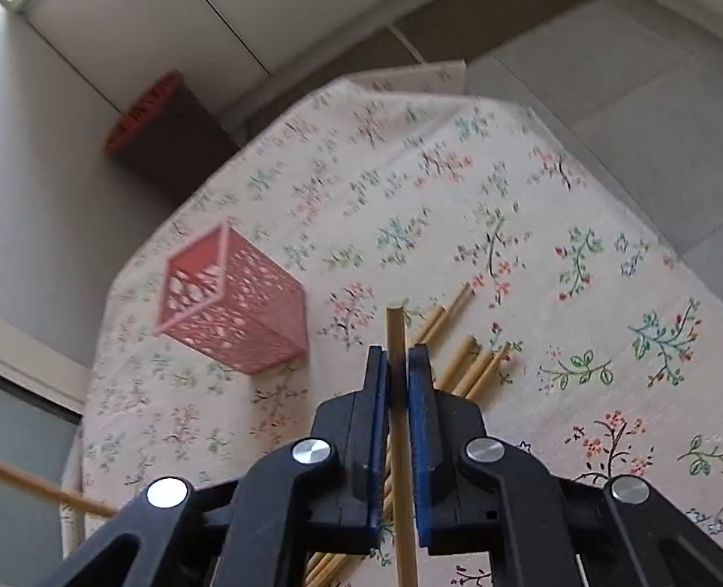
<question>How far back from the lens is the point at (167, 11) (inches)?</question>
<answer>37.0 inches</answer>
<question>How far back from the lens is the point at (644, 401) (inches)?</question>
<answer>8.5 inches</answer>
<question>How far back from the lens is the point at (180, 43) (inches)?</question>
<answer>40.1 inches</answer>
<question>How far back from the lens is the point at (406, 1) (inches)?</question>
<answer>42.0 inches</answer>
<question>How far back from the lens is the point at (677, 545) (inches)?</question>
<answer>1.9 inches</answer>
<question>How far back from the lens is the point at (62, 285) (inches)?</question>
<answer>29.2 inches</answer>
